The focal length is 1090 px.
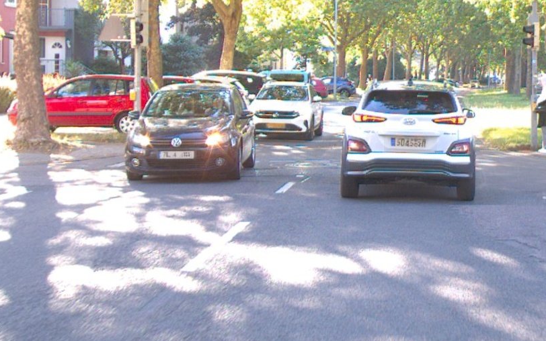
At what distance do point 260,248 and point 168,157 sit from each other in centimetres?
651

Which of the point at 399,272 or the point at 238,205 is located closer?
the point at 399,272

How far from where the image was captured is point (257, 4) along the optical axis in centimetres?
5216

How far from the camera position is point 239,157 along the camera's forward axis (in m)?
17.1

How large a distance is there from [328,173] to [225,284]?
1030 cm

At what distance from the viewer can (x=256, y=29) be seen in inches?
2003

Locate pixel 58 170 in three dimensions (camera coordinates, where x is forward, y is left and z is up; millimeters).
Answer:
(19835, 3728, 21)

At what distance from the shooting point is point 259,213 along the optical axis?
12892 millimetres

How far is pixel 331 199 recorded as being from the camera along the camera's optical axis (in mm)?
14642

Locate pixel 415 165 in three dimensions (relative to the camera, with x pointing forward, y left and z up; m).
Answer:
(13.54, -1.78, 0.05)

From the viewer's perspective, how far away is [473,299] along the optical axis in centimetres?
798

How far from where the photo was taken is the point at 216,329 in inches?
278

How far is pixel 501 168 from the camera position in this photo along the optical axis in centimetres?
2006

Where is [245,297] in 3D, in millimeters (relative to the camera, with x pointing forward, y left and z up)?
(8107, 190, -875)

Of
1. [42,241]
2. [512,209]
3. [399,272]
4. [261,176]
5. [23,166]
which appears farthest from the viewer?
[23,166]

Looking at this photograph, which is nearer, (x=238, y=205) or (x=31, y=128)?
(x=238, y=205)

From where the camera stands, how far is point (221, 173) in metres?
17.0

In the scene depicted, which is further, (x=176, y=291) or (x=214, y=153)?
(x=214, y=153)

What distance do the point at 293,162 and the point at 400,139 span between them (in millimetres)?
7976

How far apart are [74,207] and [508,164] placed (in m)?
10.0

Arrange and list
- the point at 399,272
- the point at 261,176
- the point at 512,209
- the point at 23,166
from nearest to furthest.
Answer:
the point at 399,272
the point at 512,209
the point at 261,176
the point at 23,166

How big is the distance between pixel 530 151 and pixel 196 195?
39.0ft

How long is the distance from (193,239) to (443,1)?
2251 inches
